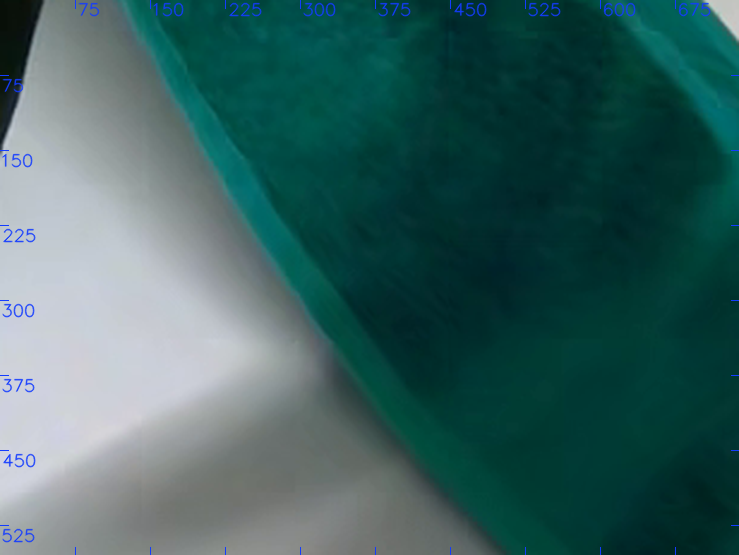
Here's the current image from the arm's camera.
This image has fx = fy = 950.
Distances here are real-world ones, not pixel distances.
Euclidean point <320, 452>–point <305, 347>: 25 mm
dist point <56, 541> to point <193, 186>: 89 mm
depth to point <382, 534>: 167 mm
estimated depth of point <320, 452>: 177 mm
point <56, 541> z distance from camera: 160 mm
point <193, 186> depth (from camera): 220 mm
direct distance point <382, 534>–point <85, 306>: 76 mm
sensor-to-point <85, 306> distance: 193 mm
